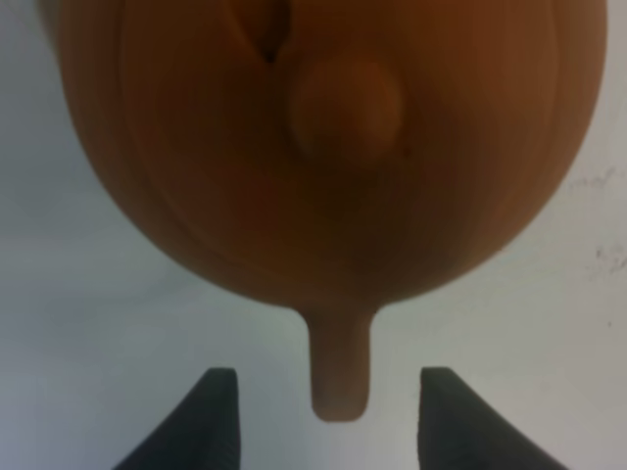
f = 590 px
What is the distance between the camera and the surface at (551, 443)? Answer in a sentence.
The surface at (551, 443) sits about 22.5 centimetres away.

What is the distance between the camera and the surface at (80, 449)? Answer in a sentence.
The surface at (80, 449) sits about 21.3 centimetres away.

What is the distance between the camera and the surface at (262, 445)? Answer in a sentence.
The surface at (262, 445) sits about 21.7 centimetres away.

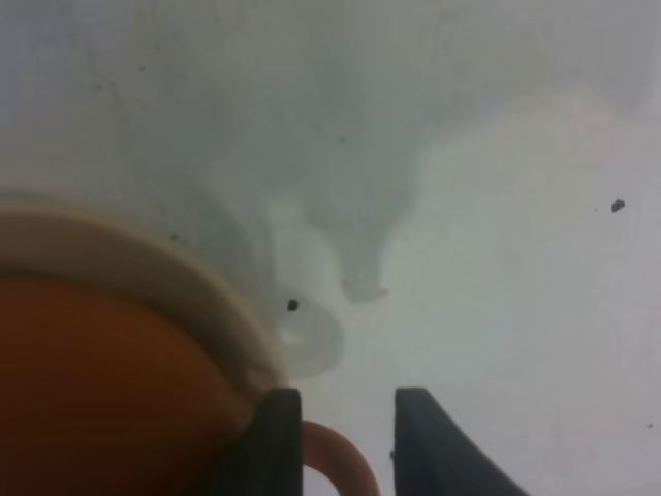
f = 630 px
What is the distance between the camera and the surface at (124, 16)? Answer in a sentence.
The surface at (124, 16) sits about 12.2 centimetres away.

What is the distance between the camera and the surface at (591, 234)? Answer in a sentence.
The surface at (591, 234) sits about 15.2 centimetres away.

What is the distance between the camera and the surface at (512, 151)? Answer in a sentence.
The surface at (512, 151) sits about 14.0 centimetres away.

